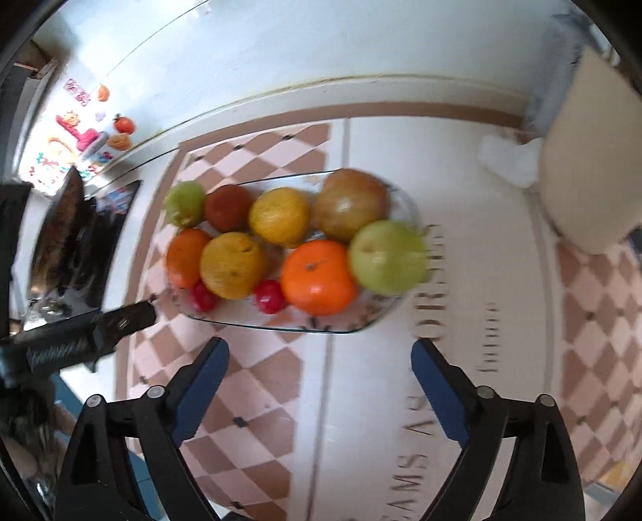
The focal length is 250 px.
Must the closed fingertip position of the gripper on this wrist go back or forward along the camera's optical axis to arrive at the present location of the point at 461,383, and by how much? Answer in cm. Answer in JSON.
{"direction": "back", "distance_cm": 5.5}

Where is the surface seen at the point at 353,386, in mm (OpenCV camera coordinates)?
(30, 101, 200)

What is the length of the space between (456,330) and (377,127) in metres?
0.262

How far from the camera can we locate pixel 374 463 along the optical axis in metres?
0.171

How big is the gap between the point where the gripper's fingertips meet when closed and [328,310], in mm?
56

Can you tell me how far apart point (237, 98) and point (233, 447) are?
0.482 meters

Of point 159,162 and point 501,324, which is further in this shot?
point 159,162

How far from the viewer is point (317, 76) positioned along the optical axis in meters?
0.274

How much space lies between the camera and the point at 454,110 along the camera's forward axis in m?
0.263

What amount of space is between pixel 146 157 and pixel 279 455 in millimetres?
604

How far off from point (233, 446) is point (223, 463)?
0.105 feet

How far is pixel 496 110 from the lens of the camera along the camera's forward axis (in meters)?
0.244

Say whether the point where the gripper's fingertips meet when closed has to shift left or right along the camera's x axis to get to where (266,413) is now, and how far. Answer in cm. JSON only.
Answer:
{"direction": "left", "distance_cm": 5.2}

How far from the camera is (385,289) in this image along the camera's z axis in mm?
158

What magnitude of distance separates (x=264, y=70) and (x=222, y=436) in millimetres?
472

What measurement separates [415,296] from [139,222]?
1.479 feet

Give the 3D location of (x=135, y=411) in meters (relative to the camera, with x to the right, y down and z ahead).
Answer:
(-0.061, 0.047, 0.056)

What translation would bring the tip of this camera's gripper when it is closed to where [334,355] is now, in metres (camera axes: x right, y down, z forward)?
(0.013, 0.038, 0.083)

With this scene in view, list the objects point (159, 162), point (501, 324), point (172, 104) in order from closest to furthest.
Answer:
1. point (501, 324)
2. point (172, 104)
3. point (159, 162)

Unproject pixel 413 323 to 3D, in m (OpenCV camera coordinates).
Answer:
(0.082, 0.045, 0.204)

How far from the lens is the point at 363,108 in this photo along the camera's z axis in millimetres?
298

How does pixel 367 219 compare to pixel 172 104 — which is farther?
pixel 172 104

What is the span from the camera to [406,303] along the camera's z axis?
0.690 feet

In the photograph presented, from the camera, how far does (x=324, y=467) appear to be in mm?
180

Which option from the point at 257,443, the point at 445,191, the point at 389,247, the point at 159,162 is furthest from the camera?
the point at 159,162

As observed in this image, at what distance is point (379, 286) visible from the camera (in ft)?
0.513
